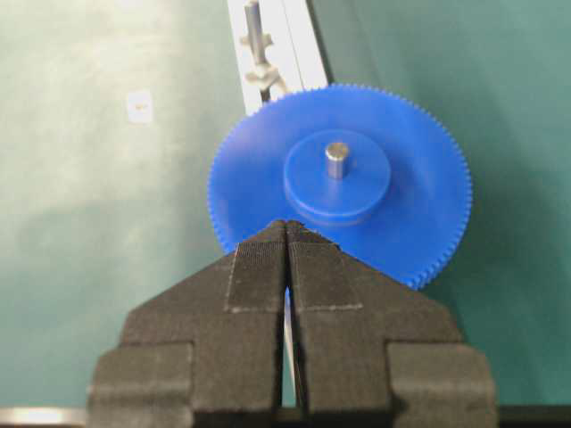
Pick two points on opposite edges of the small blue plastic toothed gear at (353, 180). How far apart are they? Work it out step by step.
Real size ≈ 14.3 cm
Edge pixels: (217, 154), (470, 203)
Size in the image = √((470 − 217)² + (203 − 154)²) = 258 px
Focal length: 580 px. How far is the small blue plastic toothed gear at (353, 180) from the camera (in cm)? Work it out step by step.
Depth = focal length × real size / size in the image = 580 × 14.3 / 258 = 32.1 cm
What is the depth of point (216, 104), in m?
0.421
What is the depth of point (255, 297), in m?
0.102
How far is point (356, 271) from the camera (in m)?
0.111
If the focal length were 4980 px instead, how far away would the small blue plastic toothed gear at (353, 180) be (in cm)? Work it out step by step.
Depth = focal length × real size / size in the image = 4980 × 14.3 / 258 = 276.0 cm
